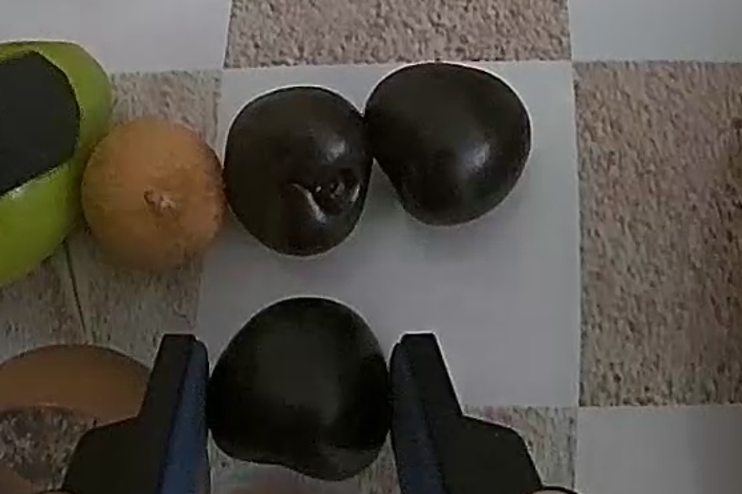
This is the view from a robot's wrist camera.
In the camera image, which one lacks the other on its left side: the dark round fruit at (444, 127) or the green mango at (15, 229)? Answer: the green mango
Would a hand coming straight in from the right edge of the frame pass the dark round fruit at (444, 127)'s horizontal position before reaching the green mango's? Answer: yes
